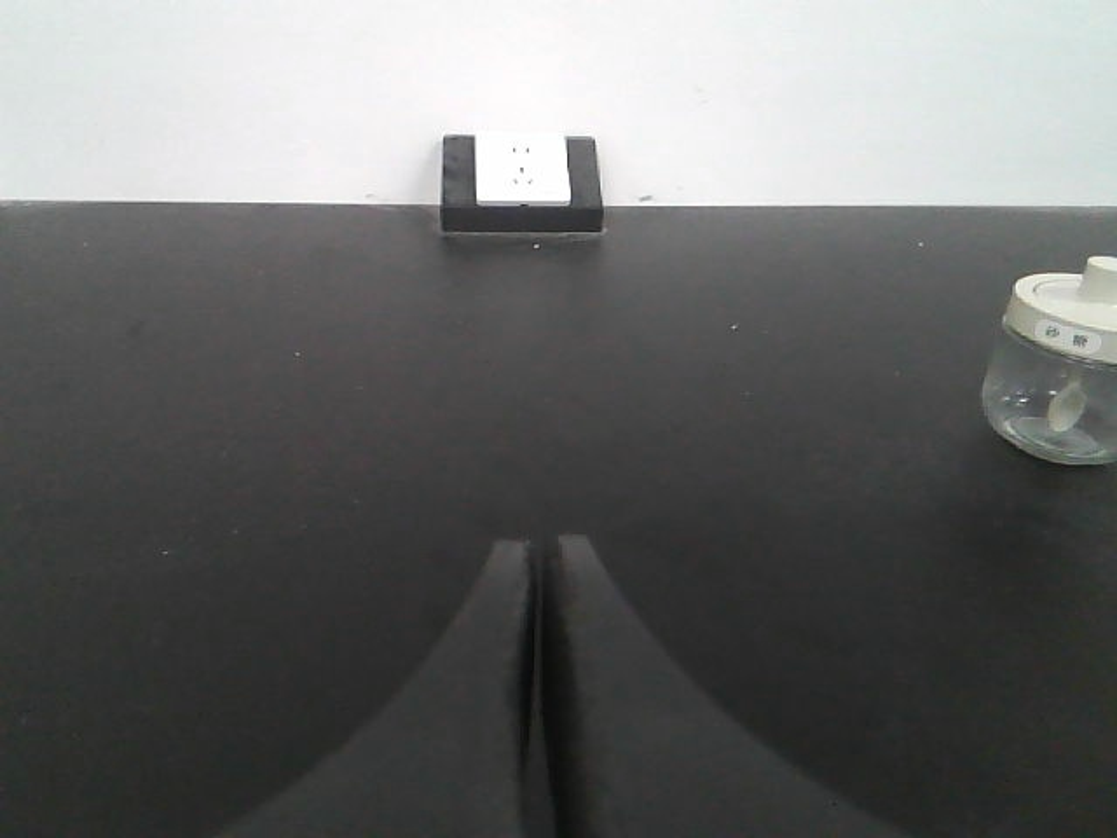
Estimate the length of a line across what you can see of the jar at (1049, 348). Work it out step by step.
Real span ≈ 9.7 cm
Endpoints: (1049, 273), (1049, 460)
Apparent span = 460 - 273 = 187 px
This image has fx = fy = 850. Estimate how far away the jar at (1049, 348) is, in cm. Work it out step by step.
Distance = focal length × real span / apparent span = 850 × 9.7 / 187 = 44.1 cm
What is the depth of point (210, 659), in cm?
31.2
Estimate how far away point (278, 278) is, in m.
0.655
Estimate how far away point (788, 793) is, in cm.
6.2
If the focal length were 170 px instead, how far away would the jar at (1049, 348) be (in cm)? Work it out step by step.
Distance = focal length × real span / apparent span = 170 × 9.7 / 187 = 8.8 cm
